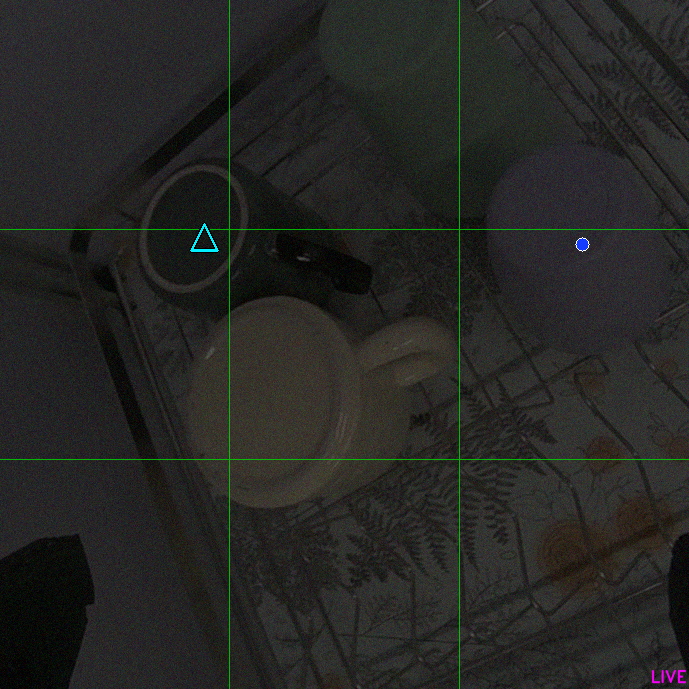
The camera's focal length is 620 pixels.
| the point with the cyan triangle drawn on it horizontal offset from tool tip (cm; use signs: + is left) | 9 |
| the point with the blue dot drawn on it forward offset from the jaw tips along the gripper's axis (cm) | 15 |
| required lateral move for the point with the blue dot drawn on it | right |
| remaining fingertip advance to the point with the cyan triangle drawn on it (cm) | 24 |
